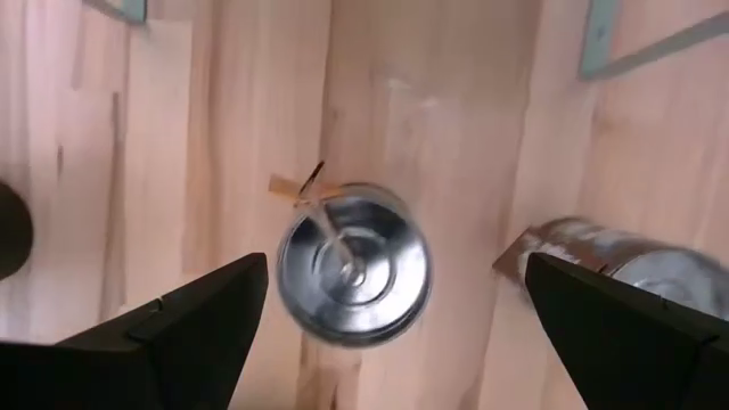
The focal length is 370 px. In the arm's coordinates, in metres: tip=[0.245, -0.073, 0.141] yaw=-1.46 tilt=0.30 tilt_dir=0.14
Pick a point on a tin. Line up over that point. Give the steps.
Tin: pixel (354, 265)
Where the gripper would land: (390, 240)
Gap right in the image ≈ -0.016 m
Gap up in the image ≈ -0.012 m
Image right, in the arm's axes = (cos(yaw), sin(yaw)) = (cos(-1.46), sin(-1.46)) = (0.111, -0.994)
Image up, in the arm's axes = (-sin(yaw), cos(yaw)) = (0.994, 0.111)
Move = gap right × image right + gap up × image up = -0.016 × (0.111, -0.994) + (-0.012) × (0.994, 0.111) = (-0.014, 0.015) m
Target = tip + move = (0.245, -0.073) + (-0.014, 0.015) = (0.231, -0.058) m
Length of the move = √((-0.014)² + 0.015²) = 0.021 m
Already lined up (within 0.02 m)? 0.021 ≥ 0.02, so no
